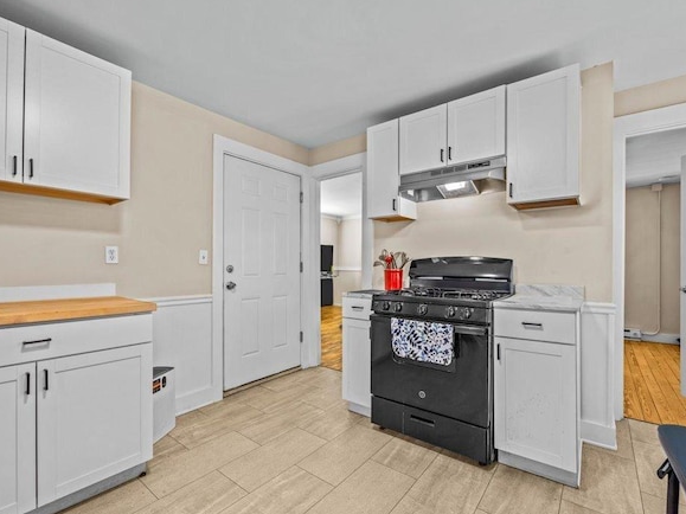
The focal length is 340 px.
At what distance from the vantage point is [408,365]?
214 centimetres

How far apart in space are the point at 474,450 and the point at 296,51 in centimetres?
258

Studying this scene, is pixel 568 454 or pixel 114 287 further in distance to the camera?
pixel 114 287

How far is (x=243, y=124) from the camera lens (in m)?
3.15

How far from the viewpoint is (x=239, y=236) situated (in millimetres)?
3099

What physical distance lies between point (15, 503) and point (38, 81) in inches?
78.3

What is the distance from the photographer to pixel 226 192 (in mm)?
2992

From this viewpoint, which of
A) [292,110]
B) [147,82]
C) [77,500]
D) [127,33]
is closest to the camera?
[77,500]

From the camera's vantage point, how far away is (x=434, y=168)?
2.56 m

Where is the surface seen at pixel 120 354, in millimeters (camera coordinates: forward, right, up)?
(1709, -1136, -501)

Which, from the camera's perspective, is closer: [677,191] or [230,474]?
[230,474]

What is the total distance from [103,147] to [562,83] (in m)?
2.77

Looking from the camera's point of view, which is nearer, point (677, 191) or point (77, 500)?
point (77, 500)

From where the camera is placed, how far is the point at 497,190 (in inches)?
101

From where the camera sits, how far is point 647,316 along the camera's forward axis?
190 inches

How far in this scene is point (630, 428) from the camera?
229 centimetres

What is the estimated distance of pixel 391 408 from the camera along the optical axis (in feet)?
7.30

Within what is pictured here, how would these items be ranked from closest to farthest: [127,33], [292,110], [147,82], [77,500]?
[77,500], [127,33], [147,82], [292,110]

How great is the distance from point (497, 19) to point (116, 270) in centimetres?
275

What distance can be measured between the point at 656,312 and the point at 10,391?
6783 millimetres

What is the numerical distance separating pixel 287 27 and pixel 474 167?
57.7 inches

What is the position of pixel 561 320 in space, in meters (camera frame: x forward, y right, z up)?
(1.71, 1.12, -0.33)

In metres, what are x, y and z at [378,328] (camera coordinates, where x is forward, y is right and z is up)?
(2.30, 0.24, -0.50)
